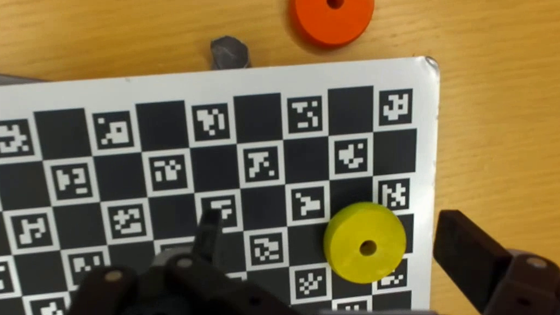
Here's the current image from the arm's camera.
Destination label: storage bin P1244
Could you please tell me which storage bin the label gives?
The label gives storage bin P1244.
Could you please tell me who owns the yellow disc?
The photo can't show that.
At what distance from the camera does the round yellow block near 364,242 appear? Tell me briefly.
Maybe 0.184m.
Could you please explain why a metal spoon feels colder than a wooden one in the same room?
Metal conducts heat away from your hand faster than wood does.
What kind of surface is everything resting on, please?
A wood-look tabletop.
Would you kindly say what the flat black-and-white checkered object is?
A calibration board with square markers.
